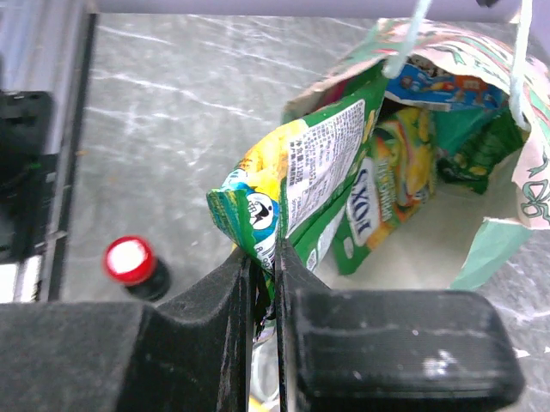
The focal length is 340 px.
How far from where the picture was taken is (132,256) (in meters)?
0.246

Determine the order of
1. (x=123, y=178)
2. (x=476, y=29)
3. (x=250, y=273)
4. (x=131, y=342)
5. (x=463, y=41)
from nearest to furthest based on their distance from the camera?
(x=131, y=342), (x=250, y=273), (x=463, y=41), (x=123, y=178), (x=476, y=29)

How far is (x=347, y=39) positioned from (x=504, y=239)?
1.397 feet

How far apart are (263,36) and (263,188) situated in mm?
434

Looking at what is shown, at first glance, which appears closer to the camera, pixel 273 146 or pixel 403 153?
pixel 273 146

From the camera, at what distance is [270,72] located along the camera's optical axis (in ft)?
1.491

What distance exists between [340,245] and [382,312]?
28.2 cm

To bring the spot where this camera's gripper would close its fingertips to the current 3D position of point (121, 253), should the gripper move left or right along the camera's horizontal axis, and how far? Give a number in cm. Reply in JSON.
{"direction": "left", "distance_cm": 11.4}

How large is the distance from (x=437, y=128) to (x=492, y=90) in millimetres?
84

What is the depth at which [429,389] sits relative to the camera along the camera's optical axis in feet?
0.095

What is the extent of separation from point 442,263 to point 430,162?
10.9 cm

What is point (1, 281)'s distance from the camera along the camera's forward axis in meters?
0.294

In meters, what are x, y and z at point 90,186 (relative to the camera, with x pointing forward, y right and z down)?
(0.348, -0.198, -0.018)

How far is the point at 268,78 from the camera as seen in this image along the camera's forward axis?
449 mm

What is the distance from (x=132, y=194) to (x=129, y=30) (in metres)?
0.257

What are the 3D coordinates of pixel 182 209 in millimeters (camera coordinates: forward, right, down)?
(350, -102, 6)

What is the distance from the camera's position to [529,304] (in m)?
0.352

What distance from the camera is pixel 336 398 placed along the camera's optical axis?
0.031m

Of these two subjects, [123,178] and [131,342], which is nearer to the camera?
[131,342]

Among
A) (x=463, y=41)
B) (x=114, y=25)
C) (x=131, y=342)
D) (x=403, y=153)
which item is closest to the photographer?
(x=131, y=342)

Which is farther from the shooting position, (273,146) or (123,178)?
(123,178)

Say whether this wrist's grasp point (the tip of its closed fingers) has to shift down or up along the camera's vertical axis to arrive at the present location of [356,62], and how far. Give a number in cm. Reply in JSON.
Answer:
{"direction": "up", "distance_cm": 10.6}

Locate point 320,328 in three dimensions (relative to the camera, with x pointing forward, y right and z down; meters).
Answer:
(0.035, 0.004, 0.013)

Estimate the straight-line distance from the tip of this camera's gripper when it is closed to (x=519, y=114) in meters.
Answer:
0.141

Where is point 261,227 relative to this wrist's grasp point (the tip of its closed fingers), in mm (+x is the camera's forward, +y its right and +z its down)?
(-34, -4, -9)

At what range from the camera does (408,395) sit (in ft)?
0.094

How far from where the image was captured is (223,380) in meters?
0.066
